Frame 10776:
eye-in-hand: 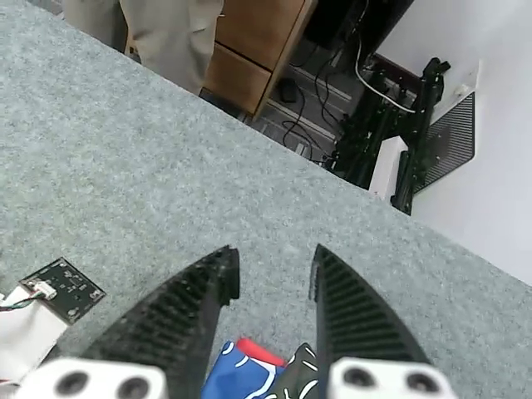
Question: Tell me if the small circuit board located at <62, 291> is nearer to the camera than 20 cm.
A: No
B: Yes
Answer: A

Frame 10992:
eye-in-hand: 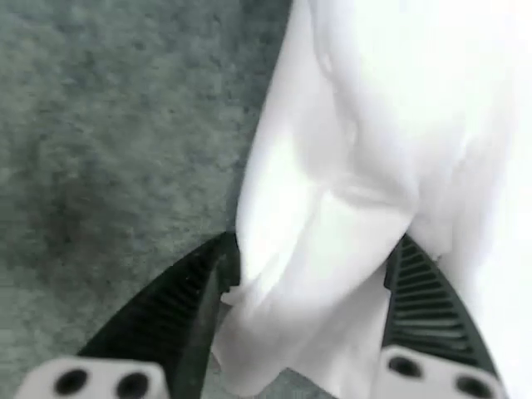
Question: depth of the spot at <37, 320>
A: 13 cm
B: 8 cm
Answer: A

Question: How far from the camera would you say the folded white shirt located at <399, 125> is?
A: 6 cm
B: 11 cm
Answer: B

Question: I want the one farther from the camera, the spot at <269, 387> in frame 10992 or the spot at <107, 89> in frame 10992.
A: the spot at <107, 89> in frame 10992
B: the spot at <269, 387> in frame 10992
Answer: B

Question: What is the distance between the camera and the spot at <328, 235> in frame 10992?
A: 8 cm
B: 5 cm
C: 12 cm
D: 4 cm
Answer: C

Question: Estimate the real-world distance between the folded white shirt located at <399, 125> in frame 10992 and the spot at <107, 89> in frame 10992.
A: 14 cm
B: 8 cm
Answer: B

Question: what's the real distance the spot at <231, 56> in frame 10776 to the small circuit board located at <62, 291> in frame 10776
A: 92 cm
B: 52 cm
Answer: A

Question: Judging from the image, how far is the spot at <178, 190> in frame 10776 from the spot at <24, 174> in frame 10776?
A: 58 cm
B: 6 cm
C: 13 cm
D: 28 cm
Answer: C

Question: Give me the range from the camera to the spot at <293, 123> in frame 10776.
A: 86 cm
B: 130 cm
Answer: B

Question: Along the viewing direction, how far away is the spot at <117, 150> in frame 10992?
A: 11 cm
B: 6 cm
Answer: A

